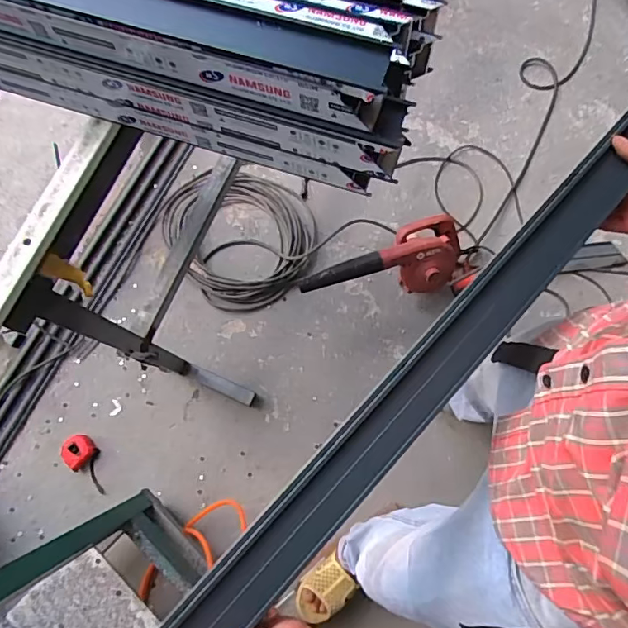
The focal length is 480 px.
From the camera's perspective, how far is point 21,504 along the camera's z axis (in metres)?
1.210

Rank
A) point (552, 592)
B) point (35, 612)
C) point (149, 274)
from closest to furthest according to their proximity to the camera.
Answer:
1. point (552, 592)
2. point (35, 612)
3. point (149, 274)

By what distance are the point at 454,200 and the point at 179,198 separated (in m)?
0.789

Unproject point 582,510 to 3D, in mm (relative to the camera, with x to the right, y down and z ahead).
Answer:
(185, 136, 335)

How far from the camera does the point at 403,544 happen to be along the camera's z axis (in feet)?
2.257

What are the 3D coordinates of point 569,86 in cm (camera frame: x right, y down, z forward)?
(77.2, -68.7, 146.3)

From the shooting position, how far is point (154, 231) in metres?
1.364

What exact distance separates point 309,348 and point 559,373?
95.8cm

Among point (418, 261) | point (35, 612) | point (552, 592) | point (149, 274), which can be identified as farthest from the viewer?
point (149, 274)

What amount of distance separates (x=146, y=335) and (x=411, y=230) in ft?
2.301

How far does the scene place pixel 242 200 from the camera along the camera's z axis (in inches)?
54.64

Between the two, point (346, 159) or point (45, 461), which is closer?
point (346, 159)

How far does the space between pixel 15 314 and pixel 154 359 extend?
0.477m

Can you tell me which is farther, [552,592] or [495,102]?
[495,102]

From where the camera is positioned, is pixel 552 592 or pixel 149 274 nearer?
pixel 552 592

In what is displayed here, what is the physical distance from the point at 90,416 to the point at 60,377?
13.1cm

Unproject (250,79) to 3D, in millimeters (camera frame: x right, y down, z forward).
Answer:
(-61, -228, 471)

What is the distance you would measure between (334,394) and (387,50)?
3.195 feet

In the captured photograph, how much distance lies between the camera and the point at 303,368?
1315 millimetres

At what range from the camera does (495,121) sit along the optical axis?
144.4 cm

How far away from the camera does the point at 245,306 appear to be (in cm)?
134.1

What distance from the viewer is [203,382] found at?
4.163ft

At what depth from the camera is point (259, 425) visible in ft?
4.213
